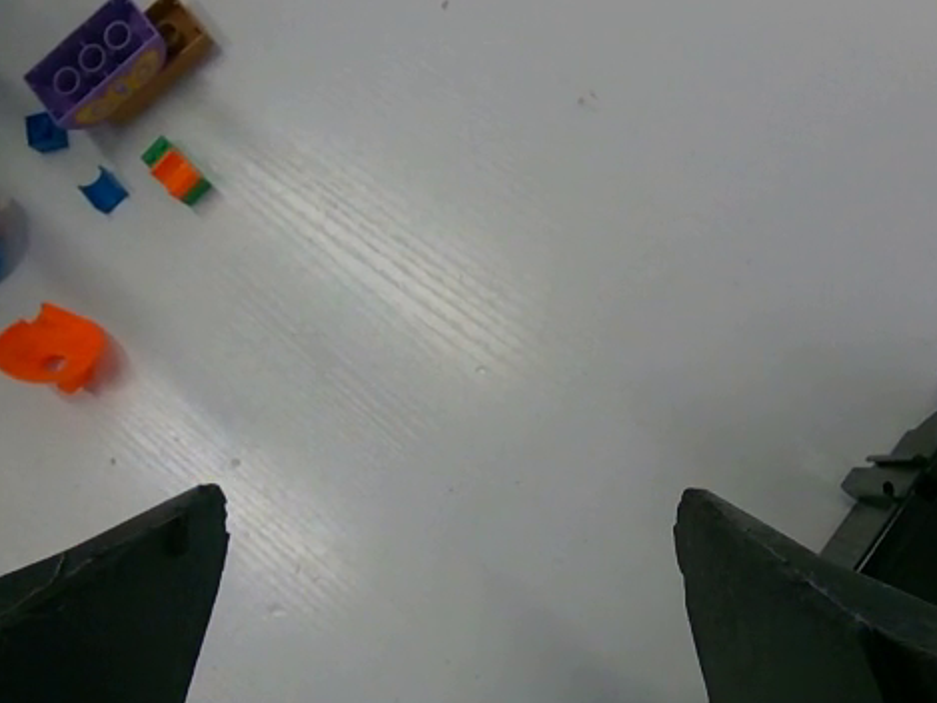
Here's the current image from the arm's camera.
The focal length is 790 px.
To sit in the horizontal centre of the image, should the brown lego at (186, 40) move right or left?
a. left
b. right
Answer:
b
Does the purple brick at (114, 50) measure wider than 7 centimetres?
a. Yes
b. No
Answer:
b
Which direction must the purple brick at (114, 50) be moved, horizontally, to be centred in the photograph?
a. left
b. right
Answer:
b
